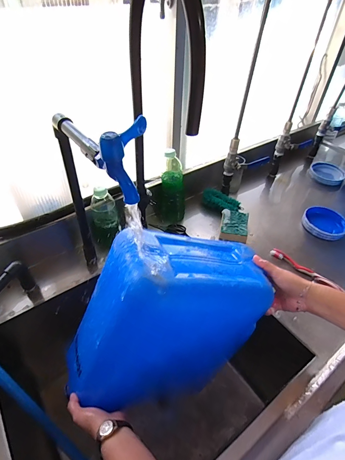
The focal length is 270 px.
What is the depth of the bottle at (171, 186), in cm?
78.6
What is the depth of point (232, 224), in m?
0.773
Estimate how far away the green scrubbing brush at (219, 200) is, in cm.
85.4
